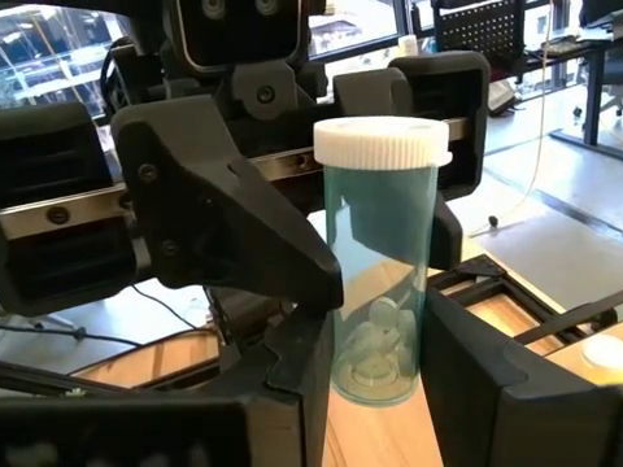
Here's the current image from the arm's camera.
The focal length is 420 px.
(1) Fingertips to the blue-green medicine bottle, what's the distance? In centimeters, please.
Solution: 4.6
